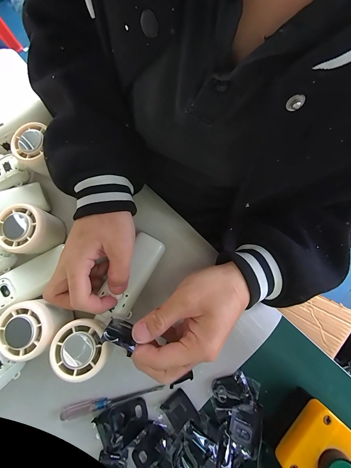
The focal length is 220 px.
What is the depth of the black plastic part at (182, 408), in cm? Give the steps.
Edge pixels: (177, 389), (198, 424)
Physical size across the view ~ 4.5 cm
Apparent size = sqrt((198 - 177)**2 + (424 - 389)**2) = 41 px
Distance from the camera = focal length * physical size / apparent size = 220 * 4.5 / 41 = 24.1 cm
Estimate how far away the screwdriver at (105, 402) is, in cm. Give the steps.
Edge pixels: (60, 412), (161, 389)
Physical size across the view ~ 11.5 cm
Apparent size = sqrt((161 - 60)**2 + (412 - 389)**2) = 104 px
Distance from the camera = focal length * physical size / apparent size = 220 * 11.5 / 104 = 24.3 cm
